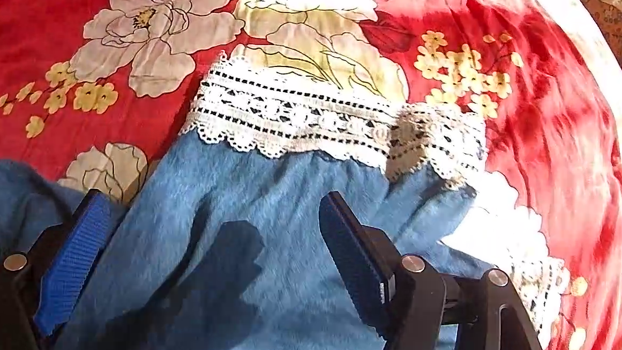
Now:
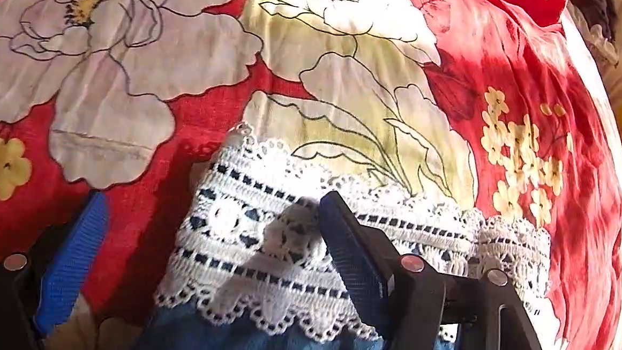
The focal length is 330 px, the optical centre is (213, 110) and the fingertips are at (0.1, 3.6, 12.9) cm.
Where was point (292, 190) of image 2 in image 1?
[253, 79]
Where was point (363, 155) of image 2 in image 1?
[306, 72]
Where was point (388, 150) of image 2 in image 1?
[323, 68]
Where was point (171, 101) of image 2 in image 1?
[192, 54]
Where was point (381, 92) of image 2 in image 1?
[320, 38]
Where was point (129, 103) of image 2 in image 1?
[171, 58]
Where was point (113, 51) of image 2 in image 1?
[162, 37]
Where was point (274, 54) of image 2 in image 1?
[252, 27]
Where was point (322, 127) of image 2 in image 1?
[277, 58]
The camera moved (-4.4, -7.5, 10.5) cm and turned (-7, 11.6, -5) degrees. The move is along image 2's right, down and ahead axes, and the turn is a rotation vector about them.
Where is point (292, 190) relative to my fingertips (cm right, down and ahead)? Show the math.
In image 1: (253, 79)
Lens distortion: small
Without the rotation = (253, 79) rotated by (7, -11.6, 5) degrees = (190, 39)
Disparity in y = 39 - 190 = -151 px
Pixels from centre = 39 - 110 = -71 px
Depth = (focal length * move down - pixels from centre * move ahead) / disparity = (330 * (-7.5) - (-71) * 10.5) / (-151) = (-2475 - (-745.5)) / (-151) = -1729.5 / (-151) = 11.5 cm
Right of the camera: about 2.9 cm
Down from the camera: about 2.9 cm
Offset = (right, down, depth) - fingertips = (2.9, 2.9, 11.5) - (0.1, 3.6, 12.9) = (2.8, -0.7, -1.4) cm
Would closing now pinch that exact spot? maybe
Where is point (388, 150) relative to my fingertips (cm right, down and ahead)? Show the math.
In image 1: (323, 68)
Lens distortion: too large to triangulate
Depth by eye: about 13.8 cm
Right of the camera: about 8.2 cm
Down from the camera: about 1.9 cm
Offset = (right, down, depth) - fingertips = (8.2, 1.9, 13.8) - (0.1, 3.6, 12.9) = (8.1, -1.7, 0.9) cm
Would closing now pinch that exact spot? no
